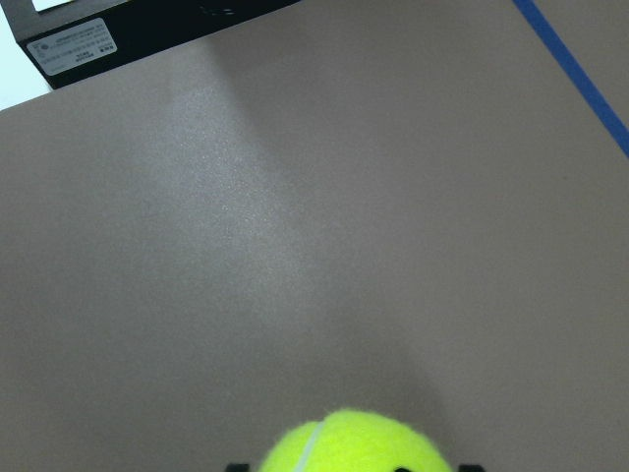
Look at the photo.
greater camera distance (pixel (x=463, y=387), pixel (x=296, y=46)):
Pixel (x=296, y=46)
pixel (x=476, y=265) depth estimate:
8.0 inches
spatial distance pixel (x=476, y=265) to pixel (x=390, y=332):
2.0 inches
